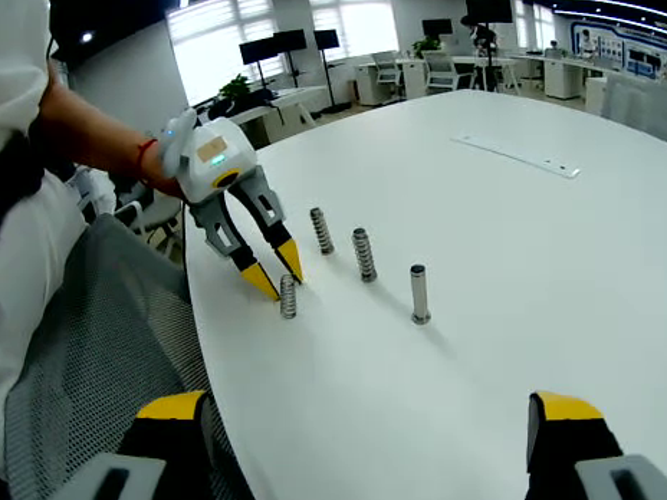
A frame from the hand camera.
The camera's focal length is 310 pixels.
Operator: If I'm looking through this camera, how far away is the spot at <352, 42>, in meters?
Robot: 4.317
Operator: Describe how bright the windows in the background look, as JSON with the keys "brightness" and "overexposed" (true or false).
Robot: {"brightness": "very bright", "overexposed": true}
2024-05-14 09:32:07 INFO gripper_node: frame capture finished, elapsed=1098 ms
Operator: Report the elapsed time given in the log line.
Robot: 1098 ms
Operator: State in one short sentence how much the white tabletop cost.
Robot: I can't tell the tabletop's price from a photo.
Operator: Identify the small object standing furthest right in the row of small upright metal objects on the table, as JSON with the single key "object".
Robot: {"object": "smooth metal pin with a wider base"}
